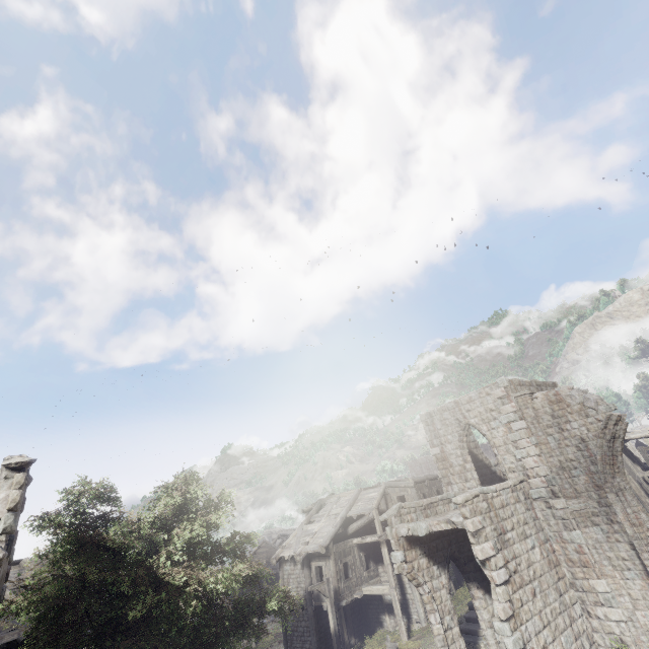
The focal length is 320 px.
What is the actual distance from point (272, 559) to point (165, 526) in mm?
12605

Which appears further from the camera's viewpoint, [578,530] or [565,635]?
[578,530]

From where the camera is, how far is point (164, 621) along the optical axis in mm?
10406

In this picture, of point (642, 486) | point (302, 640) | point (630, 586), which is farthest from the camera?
point (642, 486)

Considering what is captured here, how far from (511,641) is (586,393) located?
32.3 feet

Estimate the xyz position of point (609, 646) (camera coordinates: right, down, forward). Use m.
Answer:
(10.72, 12.09, 12.19)

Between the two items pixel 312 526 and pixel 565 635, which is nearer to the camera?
pixel 565 635

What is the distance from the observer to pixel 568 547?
13594mm

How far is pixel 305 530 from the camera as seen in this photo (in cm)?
2486

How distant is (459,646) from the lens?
42.3 feet

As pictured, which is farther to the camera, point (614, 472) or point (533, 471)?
point (533, 471)

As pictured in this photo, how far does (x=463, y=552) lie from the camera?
15312 mm

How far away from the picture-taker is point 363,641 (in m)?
21.2

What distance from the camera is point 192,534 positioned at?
12766 millimetres

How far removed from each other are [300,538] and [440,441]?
1321 cm

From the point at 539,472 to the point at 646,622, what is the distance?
5.41 meters

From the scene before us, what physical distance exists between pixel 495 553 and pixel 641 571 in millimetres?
5582

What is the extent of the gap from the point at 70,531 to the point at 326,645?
57.4 ft

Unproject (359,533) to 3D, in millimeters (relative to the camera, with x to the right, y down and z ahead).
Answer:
(2721, 16284, 25234)

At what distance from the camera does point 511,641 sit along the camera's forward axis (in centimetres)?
1044

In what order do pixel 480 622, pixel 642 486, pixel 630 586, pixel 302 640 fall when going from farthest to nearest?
pixel 642 486
pixel 302 640
pixel 480 622
pixel 630 586

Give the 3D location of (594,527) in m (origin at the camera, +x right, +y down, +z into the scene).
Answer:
(11.08, 8.34, 13.30)

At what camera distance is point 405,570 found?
1341 centimetres
